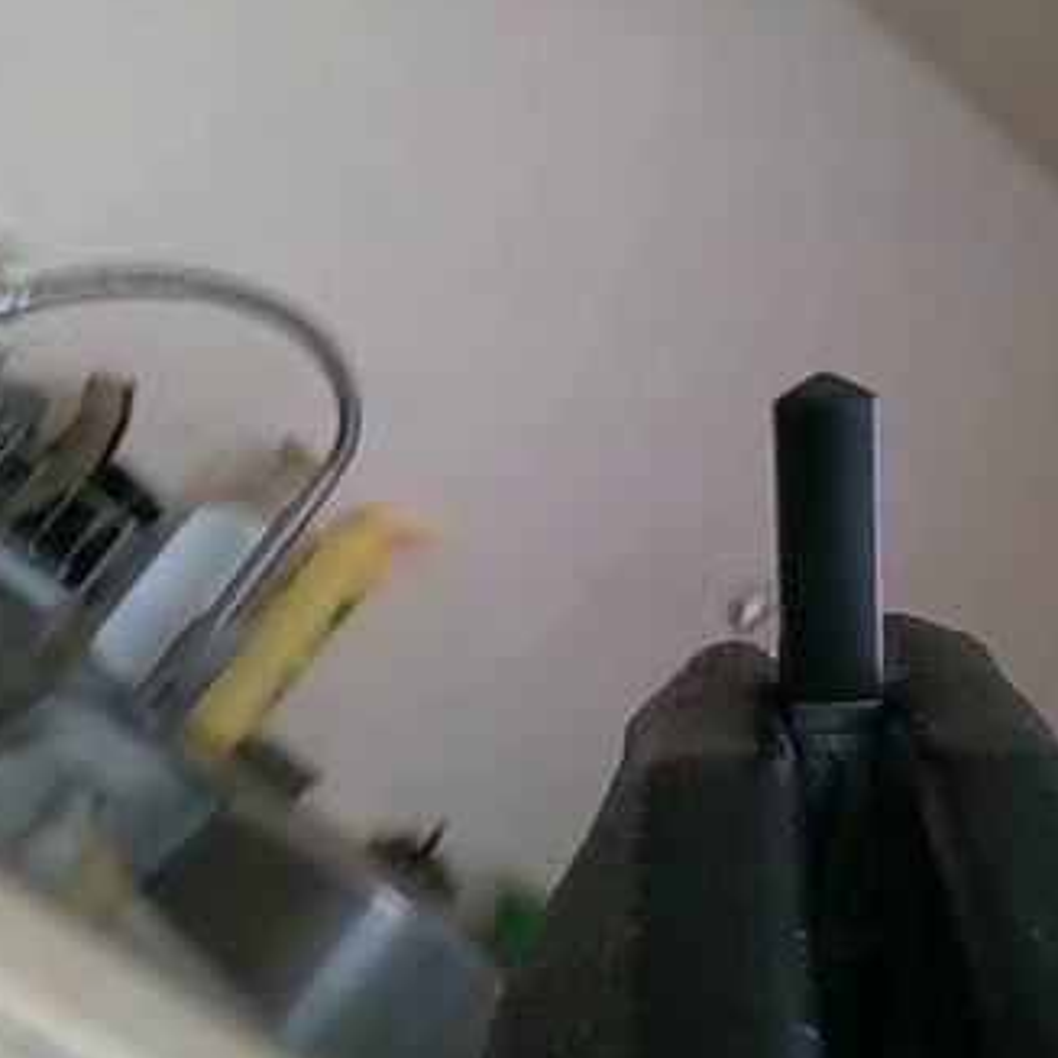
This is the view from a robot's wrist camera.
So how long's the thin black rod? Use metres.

0.021 m

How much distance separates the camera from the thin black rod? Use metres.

0.084 m

